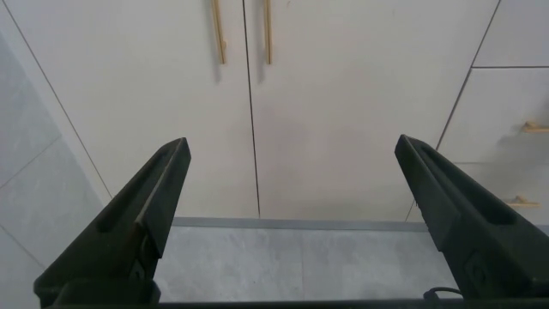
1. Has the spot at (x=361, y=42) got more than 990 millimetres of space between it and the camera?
no
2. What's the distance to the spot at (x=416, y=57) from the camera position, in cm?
roughly 46.4 centimetres
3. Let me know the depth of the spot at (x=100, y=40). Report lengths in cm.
roughly 46.0 centimetres
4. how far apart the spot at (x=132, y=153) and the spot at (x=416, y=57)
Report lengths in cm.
roughly 59.1 centimetres
